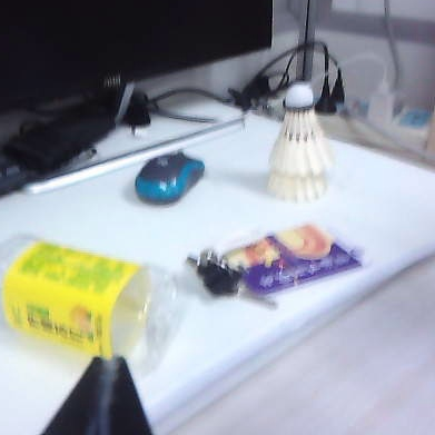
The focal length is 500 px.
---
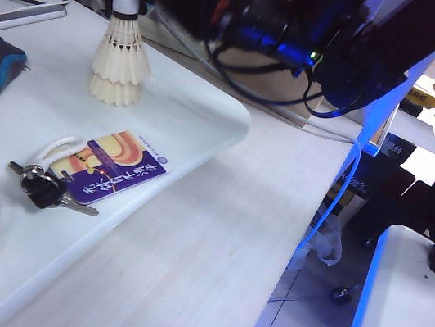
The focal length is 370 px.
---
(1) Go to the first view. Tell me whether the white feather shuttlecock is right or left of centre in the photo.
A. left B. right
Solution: B
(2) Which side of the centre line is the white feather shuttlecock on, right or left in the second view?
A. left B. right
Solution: A
